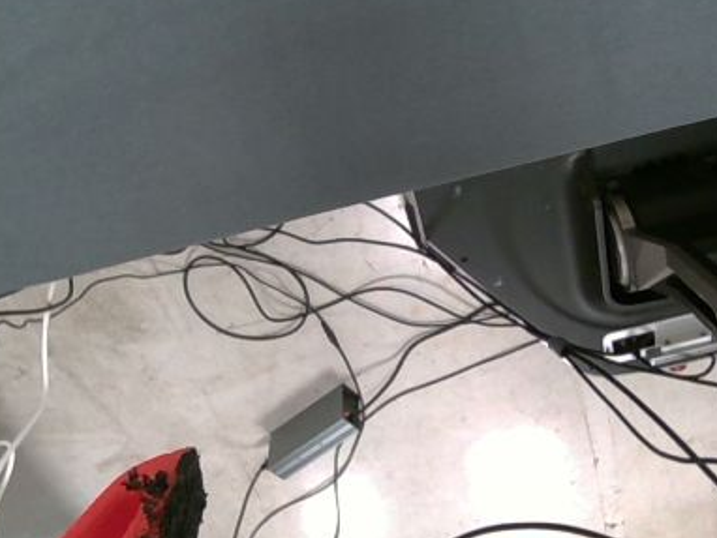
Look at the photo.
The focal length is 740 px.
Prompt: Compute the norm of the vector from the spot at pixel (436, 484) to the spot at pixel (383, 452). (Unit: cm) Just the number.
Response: 18

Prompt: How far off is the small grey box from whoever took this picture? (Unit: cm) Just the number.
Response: 152

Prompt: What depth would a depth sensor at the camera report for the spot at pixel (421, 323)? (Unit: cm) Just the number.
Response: 148

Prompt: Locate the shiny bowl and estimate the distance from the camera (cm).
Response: no shiny bowl in view

